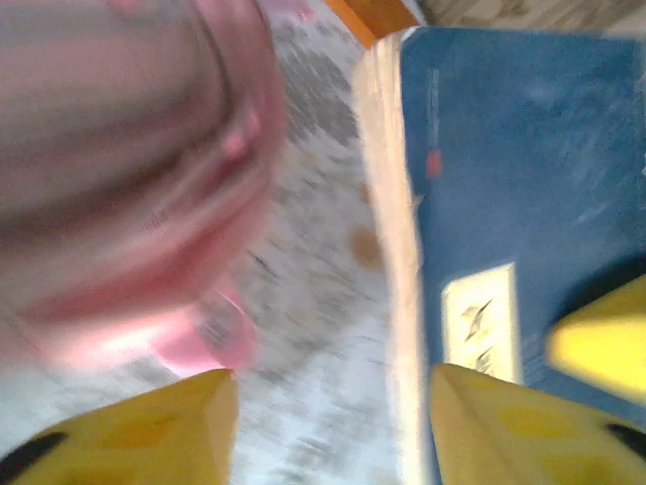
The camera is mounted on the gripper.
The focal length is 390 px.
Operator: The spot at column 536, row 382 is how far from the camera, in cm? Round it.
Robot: 15
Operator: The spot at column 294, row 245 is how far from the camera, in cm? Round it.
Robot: 30
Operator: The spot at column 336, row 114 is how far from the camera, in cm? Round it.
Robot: 38
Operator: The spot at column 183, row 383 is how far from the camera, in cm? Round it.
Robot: 8
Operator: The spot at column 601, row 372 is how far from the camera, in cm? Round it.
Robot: 15
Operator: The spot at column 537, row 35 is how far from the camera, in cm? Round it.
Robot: 14
